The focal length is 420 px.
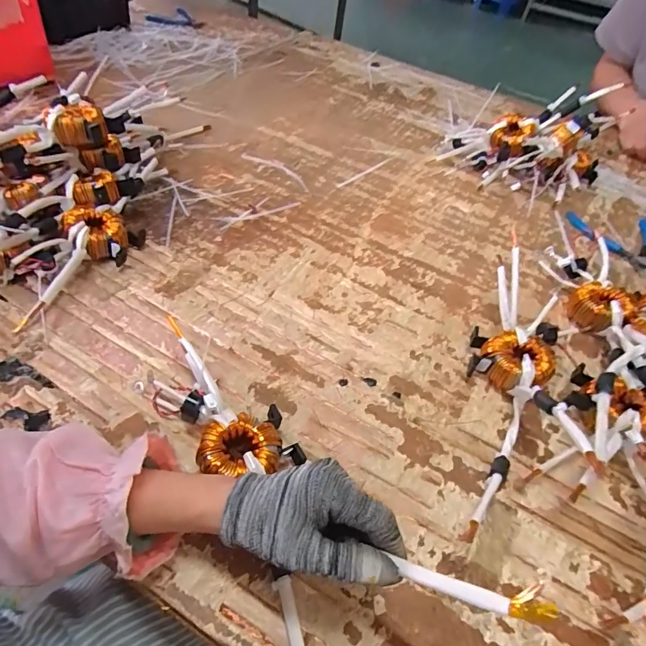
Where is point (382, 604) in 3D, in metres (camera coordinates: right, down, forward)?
(0.046, 0.223, 0.314)

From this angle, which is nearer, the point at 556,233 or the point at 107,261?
the point at 107,261

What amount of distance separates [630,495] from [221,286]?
0.486 meters

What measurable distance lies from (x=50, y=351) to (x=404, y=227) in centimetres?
49.9

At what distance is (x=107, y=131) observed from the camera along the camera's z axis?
1.847ft

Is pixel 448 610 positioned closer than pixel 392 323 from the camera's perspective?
Yes

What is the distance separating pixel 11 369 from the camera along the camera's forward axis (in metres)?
0.395

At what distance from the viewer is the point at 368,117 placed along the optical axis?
88.6cm

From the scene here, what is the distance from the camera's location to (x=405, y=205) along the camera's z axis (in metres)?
0.701

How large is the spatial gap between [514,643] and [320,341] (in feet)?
1.065

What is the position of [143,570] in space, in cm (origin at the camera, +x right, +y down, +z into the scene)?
(-12.8, 17.7, 27.3)

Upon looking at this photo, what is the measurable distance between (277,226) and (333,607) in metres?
0.479

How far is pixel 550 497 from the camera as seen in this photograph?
1.324 ft

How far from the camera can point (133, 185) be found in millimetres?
578

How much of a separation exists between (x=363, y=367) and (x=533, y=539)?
226 mm

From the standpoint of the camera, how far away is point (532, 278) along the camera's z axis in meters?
0.627

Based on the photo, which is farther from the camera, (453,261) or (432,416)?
(453,261)

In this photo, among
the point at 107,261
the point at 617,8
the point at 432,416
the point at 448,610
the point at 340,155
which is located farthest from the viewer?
the point at 617,8

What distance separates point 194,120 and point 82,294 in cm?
43.4

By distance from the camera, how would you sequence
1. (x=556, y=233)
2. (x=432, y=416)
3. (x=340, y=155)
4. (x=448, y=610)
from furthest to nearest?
(x=340, y=155) → (x=556, y=233) → (x=432, y=416) → (x=448, y=610)

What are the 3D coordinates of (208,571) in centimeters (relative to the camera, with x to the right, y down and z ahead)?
(-9.1, 19.7, 30.7)

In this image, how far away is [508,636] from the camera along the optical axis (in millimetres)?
313

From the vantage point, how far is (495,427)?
1.468 ft
